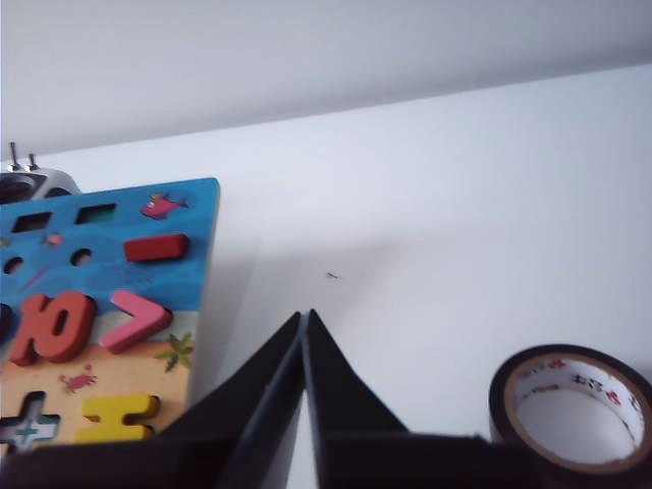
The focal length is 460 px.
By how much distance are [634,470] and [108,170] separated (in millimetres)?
529

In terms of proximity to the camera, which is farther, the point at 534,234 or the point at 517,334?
the point at 534,234

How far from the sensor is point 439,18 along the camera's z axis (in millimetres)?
493

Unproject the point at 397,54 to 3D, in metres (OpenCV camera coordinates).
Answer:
(0.073, -0.210, 0.518)

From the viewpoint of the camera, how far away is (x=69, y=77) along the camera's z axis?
0.55m

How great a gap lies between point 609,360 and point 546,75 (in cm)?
42.3

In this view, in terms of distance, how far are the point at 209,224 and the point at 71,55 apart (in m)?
0.41

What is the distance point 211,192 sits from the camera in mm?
290

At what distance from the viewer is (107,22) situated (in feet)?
1.69

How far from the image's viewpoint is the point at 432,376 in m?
0.23

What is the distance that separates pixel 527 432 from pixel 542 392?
2.1 cm

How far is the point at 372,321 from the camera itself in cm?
26.1

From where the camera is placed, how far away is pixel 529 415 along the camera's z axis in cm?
19.9

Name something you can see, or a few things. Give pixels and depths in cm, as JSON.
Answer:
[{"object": "tape roll", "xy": [574, 409], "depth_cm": 19.8}]

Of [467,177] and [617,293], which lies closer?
[617,293]

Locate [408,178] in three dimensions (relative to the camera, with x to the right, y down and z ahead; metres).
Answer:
(0.063, -0.053, 0.382)

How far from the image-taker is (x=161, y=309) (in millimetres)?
235

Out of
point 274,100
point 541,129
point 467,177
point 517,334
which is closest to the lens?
point 517,334
